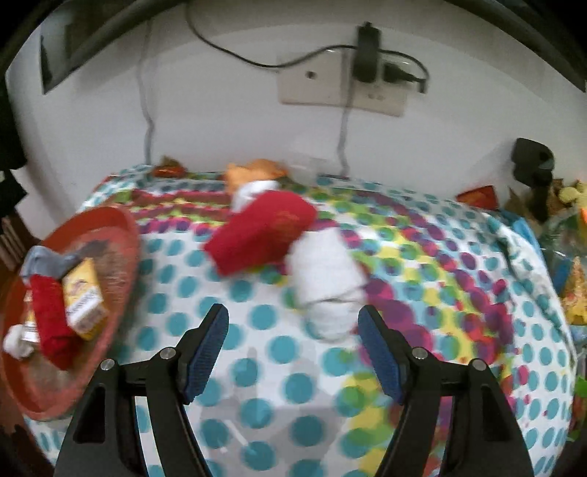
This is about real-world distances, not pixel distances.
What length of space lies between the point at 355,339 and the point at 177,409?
0.15 meters

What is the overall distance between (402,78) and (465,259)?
9.12 inches

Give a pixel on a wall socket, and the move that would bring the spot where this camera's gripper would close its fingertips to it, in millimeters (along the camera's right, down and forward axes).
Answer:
[341, 87], offset (62, -245, 104)

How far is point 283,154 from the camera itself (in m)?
0.33

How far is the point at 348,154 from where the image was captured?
1.012ft

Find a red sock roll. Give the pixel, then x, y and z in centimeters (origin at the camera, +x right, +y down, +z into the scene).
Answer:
(264, 228), at (-2.2, -1.7, 18.2)

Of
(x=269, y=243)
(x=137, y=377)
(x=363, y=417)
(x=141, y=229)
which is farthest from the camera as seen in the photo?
(x=141, y=229)

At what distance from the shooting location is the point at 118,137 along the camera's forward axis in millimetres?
335

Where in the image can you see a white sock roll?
[326,282]

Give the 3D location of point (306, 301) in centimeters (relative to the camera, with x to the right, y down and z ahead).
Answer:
(1.0, 3.6, 15.4)

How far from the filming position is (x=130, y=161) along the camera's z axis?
1.248ft

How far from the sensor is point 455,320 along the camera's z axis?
6.59 inches

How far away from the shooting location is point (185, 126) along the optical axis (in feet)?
1.03

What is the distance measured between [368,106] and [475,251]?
23.8cm

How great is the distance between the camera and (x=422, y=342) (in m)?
0.16

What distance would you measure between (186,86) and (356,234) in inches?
13.35

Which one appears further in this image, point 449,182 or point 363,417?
point 449,182

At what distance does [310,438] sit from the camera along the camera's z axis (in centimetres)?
11.4

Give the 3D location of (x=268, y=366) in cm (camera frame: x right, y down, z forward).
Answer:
(-1.8, 8.8, 15.4)
